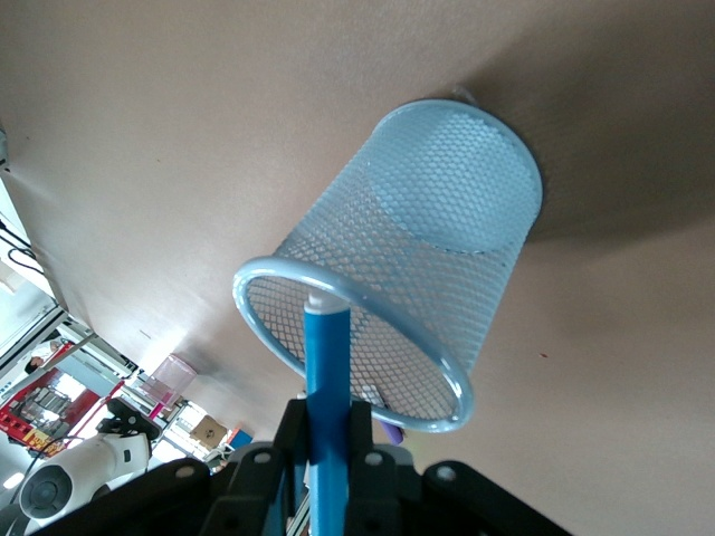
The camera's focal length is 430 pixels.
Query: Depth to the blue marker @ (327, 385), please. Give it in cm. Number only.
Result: 13.9
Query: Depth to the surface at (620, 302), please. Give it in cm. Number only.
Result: 19.3
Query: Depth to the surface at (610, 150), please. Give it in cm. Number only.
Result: 14.6
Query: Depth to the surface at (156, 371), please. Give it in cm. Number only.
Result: 97.6
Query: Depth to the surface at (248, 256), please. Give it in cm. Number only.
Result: 36.5
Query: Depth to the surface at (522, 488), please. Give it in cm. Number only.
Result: 45.3
